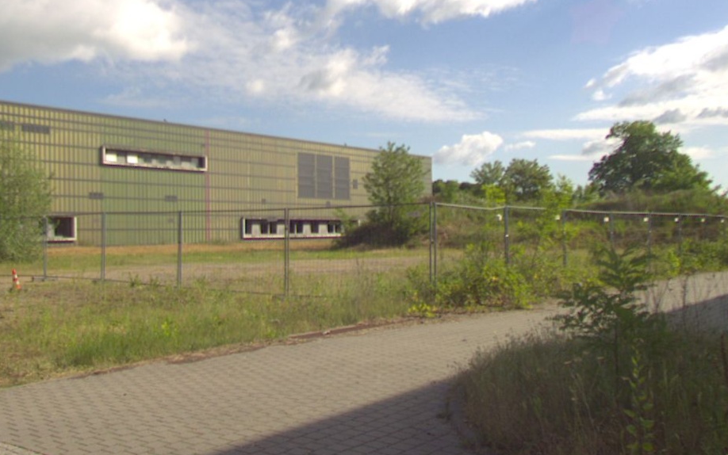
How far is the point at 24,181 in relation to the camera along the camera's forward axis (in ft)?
112

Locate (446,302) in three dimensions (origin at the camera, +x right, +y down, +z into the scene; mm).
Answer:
(1417, 1299, 14398)

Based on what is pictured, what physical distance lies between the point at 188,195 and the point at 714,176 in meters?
48.4

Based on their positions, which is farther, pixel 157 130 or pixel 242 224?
pixel 242 224

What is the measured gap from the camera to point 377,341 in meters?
10.3

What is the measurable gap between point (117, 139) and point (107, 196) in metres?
4.40

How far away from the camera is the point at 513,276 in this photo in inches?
622

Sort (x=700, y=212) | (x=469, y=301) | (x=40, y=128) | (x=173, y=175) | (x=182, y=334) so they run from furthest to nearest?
(x=700, y=212), (x=173, y=175), (x=40, y=128), (x=469, y=301), (x=182, y=334)

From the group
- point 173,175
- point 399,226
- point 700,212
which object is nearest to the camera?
point 399,226

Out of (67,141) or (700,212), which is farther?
(700,212)

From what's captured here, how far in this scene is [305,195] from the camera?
77185 millimetres

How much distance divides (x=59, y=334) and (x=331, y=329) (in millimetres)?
3912

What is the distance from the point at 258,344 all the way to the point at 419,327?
2953 millimetres

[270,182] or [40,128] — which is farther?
[270,182]

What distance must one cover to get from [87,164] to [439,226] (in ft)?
87.7

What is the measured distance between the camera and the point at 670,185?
79066mm

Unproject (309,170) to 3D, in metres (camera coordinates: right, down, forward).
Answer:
(-5.46, -5.46, 77.79)

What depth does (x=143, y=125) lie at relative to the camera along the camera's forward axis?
6051 cm

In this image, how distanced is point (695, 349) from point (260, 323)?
6294 millimetres

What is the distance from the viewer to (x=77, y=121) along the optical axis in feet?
182

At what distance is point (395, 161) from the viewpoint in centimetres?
6083

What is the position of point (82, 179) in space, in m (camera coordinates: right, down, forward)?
(-20.55, -3.40, 55.66)

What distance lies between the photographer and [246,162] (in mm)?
70088
